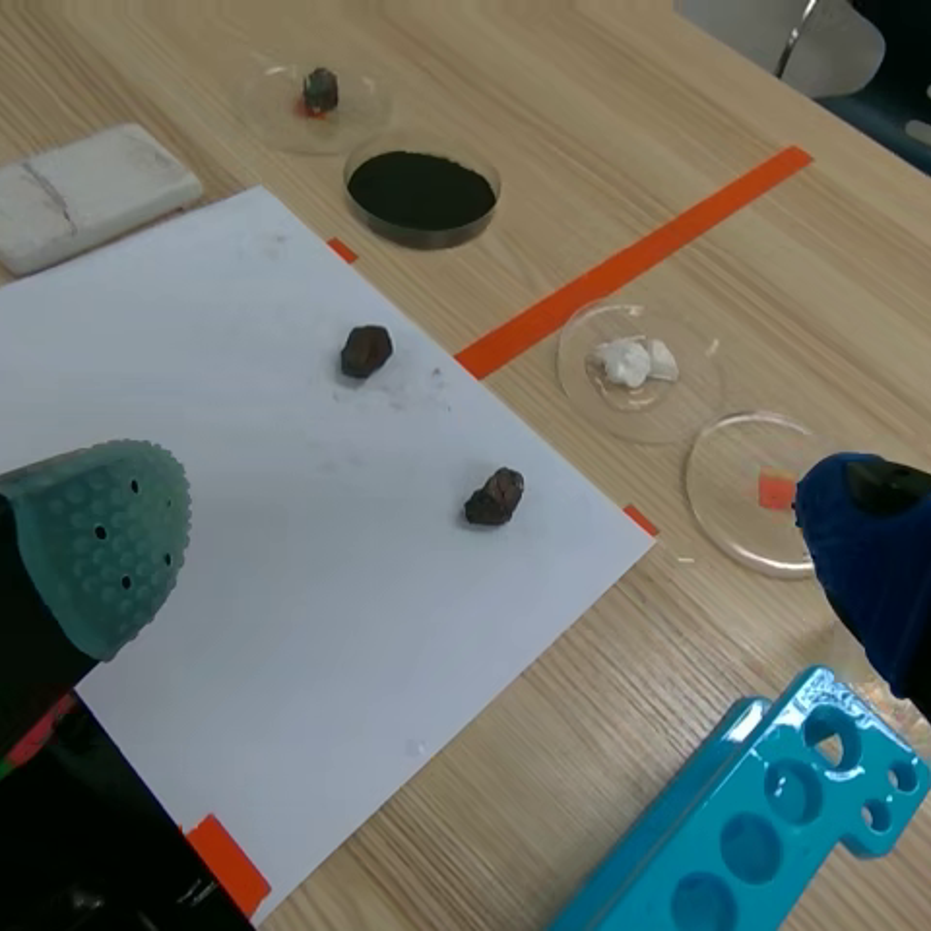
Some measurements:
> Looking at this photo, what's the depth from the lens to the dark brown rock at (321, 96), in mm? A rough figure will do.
457 millimetres
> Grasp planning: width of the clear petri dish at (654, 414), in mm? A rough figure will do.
91 millimetres
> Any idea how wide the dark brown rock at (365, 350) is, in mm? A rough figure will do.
23 millimetres
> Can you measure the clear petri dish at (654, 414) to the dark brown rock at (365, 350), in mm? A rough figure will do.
146 millimetres
